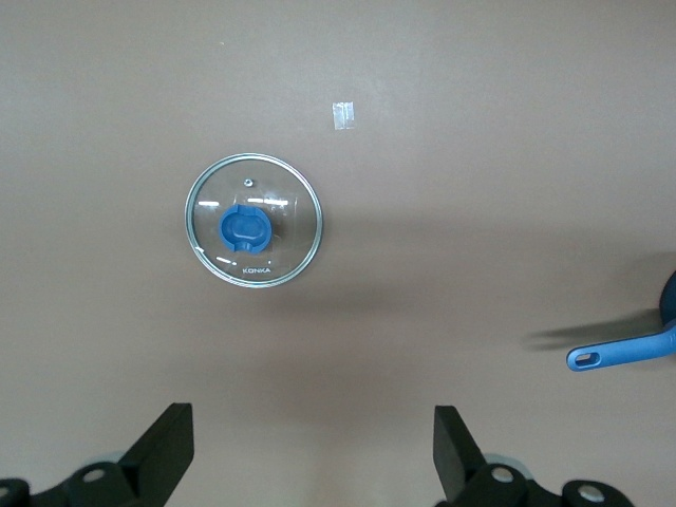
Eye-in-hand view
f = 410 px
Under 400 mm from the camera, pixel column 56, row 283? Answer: no
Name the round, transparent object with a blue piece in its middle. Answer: It is a glass lid with a blue knob.
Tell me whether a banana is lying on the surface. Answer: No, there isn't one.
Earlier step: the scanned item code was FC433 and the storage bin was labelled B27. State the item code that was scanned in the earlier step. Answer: FC433
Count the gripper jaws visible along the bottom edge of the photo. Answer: There are two gripper jaws visible.
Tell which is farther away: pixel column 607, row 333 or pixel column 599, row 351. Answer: pixel column 607, row 333
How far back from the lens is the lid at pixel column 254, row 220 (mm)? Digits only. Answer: 467
